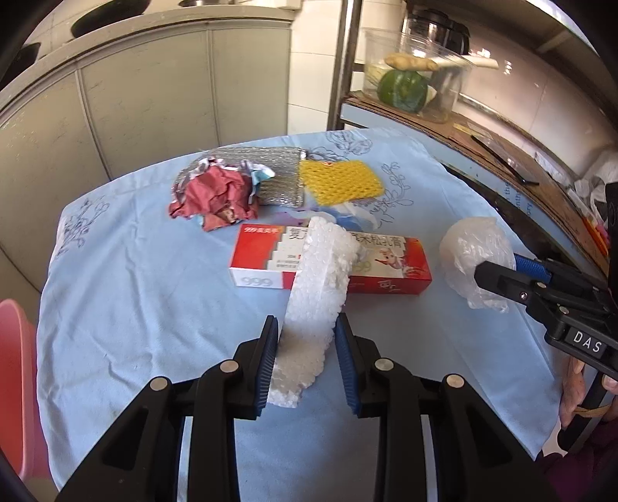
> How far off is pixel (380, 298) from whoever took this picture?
163 millimetres
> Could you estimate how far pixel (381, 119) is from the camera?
361 millimetres
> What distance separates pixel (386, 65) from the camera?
297 millimetres
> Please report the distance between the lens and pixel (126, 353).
117 millimetres
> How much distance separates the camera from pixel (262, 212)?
206 millimetres
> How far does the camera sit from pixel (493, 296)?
124 millimetres
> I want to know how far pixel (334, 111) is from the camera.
406 millimetres
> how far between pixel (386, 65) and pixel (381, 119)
111 millimetres
